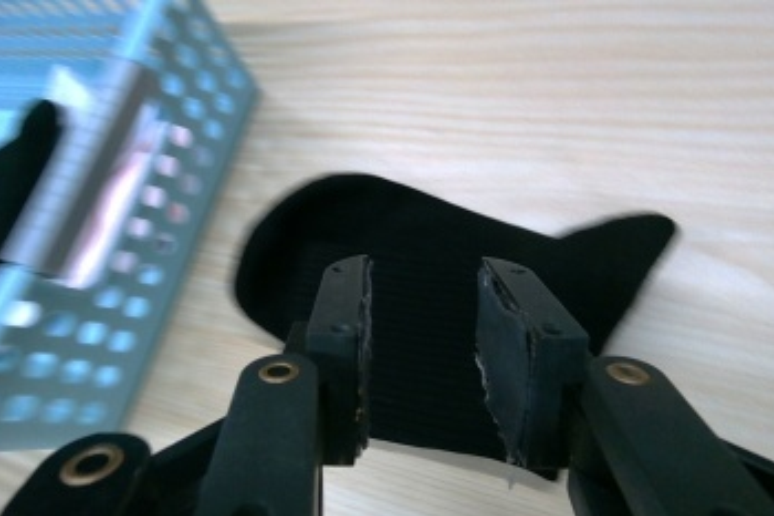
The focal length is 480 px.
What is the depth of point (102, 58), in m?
0.278
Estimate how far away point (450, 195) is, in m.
0.208
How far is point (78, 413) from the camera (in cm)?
18.6
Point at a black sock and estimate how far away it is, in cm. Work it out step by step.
Location: (445, 253)
Edges: (429, 446), (461, 209)
Apparent size = sqrt((461 - 429)**2 + (446 - 209)**2) = 239 px
Real size ~ 9.4 cm
Depth = focal length * real size / apparent size = 480 * 9.4 / 239 = 18.9 cm
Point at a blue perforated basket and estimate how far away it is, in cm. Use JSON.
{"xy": [136, 220], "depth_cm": 19.6}
